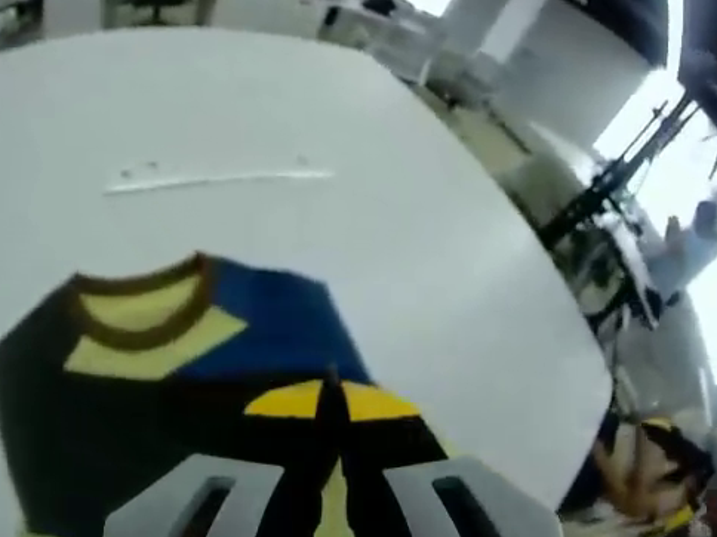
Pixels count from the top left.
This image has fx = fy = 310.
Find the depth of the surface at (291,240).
About 32.5cm
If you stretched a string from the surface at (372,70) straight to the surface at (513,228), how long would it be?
About 59.4cm
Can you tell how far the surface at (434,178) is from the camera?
About 53.9cm
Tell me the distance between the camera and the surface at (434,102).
About 314.3cm
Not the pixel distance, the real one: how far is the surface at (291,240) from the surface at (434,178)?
About 32.7cm
